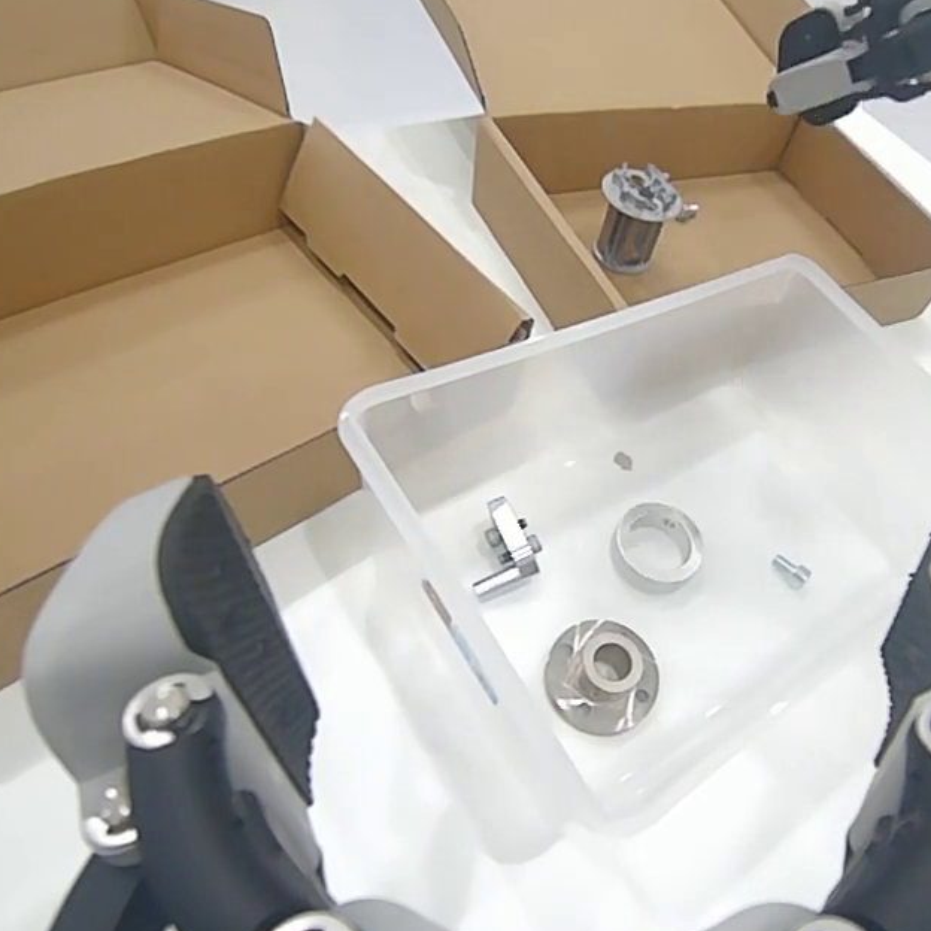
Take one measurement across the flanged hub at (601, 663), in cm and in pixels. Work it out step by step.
Actual size: about 5.7 cm
Endpoints: (601, 619), (601, 737)
Apparent size = 737 - 619 = 118 px
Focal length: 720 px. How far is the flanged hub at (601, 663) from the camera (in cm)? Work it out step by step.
Distance = focal length * actual size / apparent size = 720 * 5.7 / 118 = 34.8 cm
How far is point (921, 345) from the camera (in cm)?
57.3
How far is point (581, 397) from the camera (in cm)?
39.6
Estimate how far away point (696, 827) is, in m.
0.329
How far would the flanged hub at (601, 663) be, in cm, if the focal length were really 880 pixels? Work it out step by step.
Distance = focal length * actual size / apparent size = 880 * 5.7 / 118 = 42.5 cm
